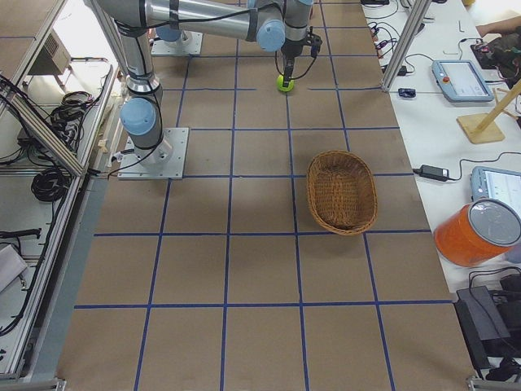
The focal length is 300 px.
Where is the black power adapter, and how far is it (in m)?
(433, 173), 1.254 m
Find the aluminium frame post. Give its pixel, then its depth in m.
(417, 18), 1.102 m
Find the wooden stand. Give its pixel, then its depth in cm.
(480, 128), 136.7 cm
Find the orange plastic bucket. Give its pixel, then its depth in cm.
(480, 230), 92.2 cm
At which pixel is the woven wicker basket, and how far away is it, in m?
(342, 190), 1.129 m
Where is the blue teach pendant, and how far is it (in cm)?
(457, 81), 152.4 cm
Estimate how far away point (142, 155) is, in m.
1.15
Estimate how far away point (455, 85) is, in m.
1.50
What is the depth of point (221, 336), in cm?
90.5
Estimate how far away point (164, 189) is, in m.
1.16
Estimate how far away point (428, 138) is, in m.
1.37
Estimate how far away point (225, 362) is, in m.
0.87
